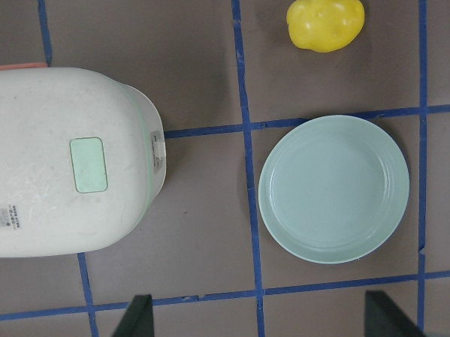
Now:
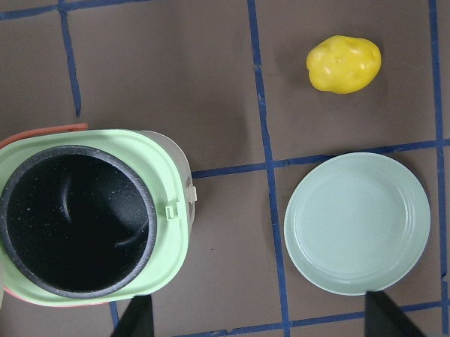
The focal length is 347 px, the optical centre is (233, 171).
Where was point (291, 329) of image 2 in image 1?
[264, 297]
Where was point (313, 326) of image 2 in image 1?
[286, 295]
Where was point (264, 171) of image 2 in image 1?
[241, 133]
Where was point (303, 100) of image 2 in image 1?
[283, 60]
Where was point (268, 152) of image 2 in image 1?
[245, 113]
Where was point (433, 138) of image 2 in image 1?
[417, 104]
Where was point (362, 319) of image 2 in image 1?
[336, 289]
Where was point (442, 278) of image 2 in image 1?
[420, 251]
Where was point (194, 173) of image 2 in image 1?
[168, 132]
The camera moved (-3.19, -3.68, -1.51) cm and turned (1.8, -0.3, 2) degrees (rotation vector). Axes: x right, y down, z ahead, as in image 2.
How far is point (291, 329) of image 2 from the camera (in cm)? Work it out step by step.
In image 1: (264, 297)
Lens distortion: small
Corrected for the turn = (264, 297) rotated by (-1.8, 0.3, -2) degrees = (271, 308)
Parallax in y = 308 - 329 = -21 px
Pixels from centre = 308 - 171 = 137 px
Depth = (focal length · move down - pixels from centre · move ahead) / parallax = (347 · (-3.68) - 137 · (-1.51)) / (-21) = (-1276.96 - (-206.87)) / (-21) = -1070.09 / (-21) = 51.0 cm
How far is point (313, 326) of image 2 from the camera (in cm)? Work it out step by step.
In image 1: (286, 295)
Lens distortion: small
Corrected for the turn = (286, 295) rotated by (-1.8, 0.3, -2) degrees = (293, 306)
Parallax in x = 293 - 313 = -20 px
Pixels from centre = 293 - 233 = 60 px
Depth = (focal length · move right - pixels from centre · move ahead) / parallax = (347 · (-3.19) - 60 · (-1.51)) / (-20) = (-1106.93 - (-90.6)) / (-20) = -1016.33 / (-20) = 50.8 cm
